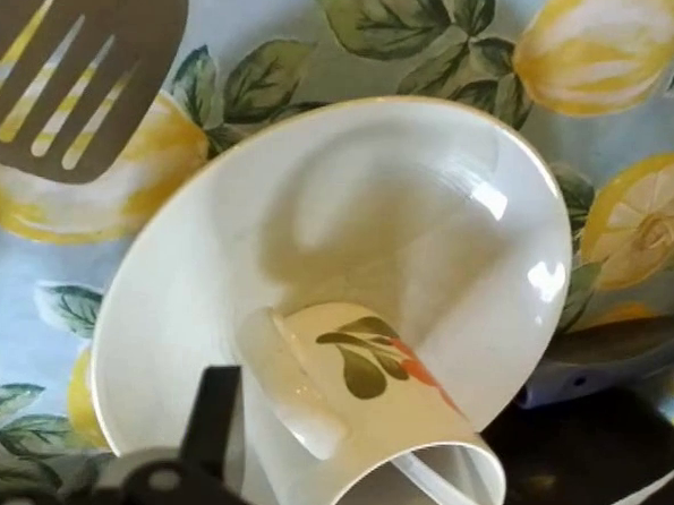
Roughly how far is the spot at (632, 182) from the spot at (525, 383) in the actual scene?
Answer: About 11.3 centimeters.
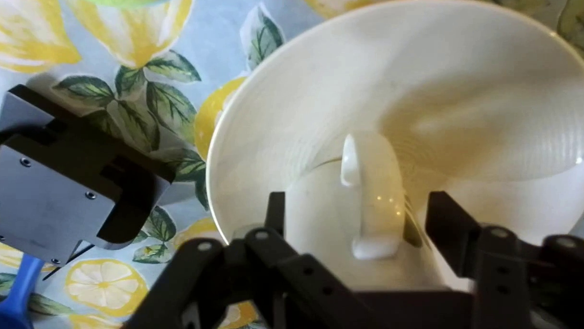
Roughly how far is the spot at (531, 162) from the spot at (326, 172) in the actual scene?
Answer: About 11.9 centimeters.
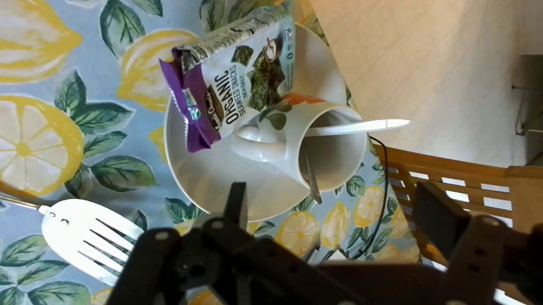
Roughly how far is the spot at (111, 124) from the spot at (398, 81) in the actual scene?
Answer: About 163.0 centimeters.
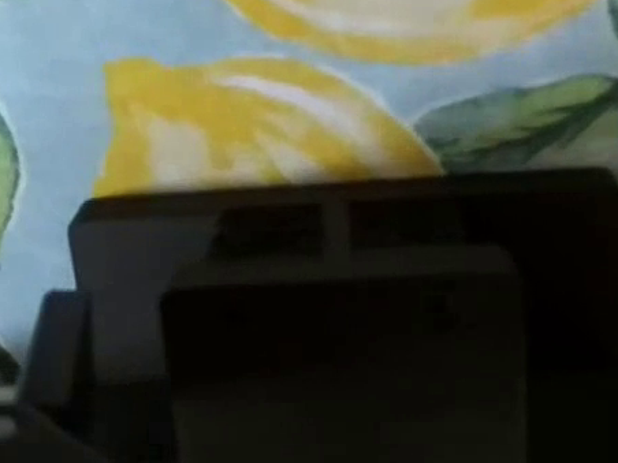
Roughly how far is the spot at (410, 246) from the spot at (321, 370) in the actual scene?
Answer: About 2.8 centimeters.
